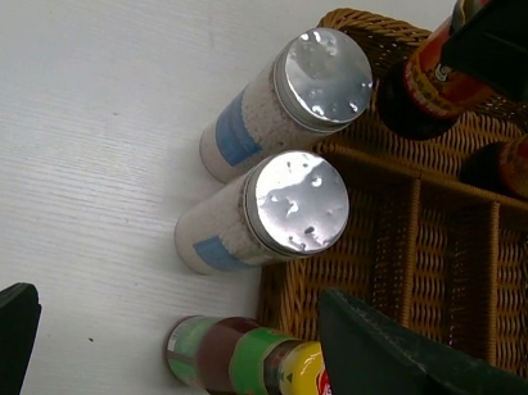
The tray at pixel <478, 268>, left of the hand or right of it? Answer: right
Teleop check — nudging the hand 14 centimetres forward, would it still be short of the tray? Reply YES or NO. Answer: YES.
How far does the tall bottle at pixel <244, 363> lie from the point of view of this shot in cm? Leave out the unit. Answer: 25.5
On which side, left or right, of the fingers is the tall bottle at pixel <244, 363>? Answer: right
